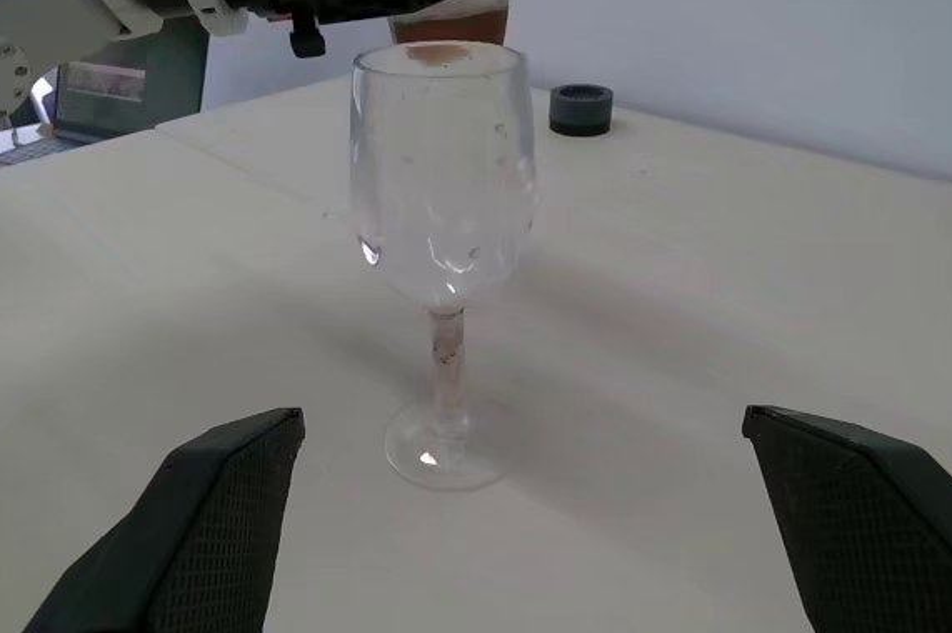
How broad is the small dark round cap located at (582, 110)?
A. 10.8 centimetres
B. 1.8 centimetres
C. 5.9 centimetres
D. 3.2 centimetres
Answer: C. 5.9 centimetres
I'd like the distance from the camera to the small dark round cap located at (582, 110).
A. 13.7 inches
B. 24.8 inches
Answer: B. 24.8 inches
